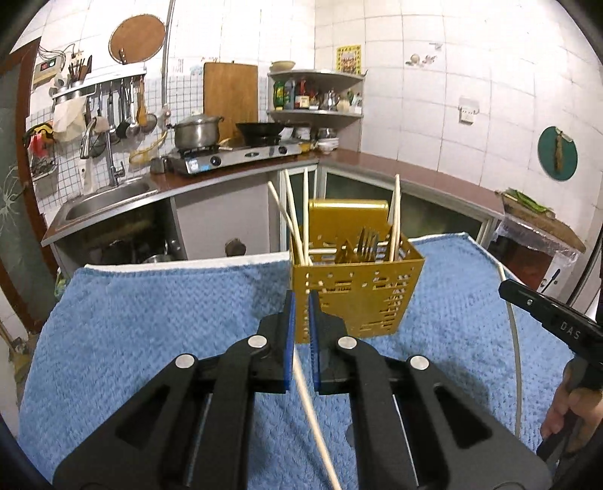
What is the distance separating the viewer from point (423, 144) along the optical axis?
4.543 feet

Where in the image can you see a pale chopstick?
[310, 410]

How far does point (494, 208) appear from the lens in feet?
2.619

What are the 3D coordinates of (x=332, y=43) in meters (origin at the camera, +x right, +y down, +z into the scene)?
(0.275, -1.714, 1.474)

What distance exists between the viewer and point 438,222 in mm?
1042

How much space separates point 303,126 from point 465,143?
124.4 centimetres

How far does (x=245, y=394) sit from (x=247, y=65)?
5.981ft

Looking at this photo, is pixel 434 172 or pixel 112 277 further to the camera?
pixel 434 172

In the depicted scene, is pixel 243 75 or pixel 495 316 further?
pixel 243 75

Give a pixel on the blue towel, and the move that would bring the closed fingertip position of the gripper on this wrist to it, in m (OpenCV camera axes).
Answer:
[150,324], offset (-0.225, 0.091, 0.150)

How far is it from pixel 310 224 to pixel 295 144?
1.171 metres

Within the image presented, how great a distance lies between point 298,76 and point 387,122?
2.455 ft

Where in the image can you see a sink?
[101, 199]

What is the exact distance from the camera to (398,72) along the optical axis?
126.3 cm

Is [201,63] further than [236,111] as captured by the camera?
No

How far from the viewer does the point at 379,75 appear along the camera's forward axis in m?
1.365

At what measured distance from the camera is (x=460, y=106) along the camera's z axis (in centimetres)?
107.2

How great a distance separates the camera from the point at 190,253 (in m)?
1.036

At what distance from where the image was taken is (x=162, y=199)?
2.820 ft

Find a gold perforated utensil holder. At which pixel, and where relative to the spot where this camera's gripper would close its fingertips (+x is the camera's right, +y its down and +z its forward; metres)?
[358, 289], offset (0.063, 0.019, 0.115)

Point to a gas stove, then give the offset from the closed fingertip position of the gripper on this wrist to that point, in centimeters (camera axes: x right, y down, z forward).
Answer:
(233, 153), offset (-32.8, -45.3, 91.1)

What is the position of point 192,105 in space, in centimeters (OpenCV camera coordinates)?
(-69.0, -85.9, 118.4)
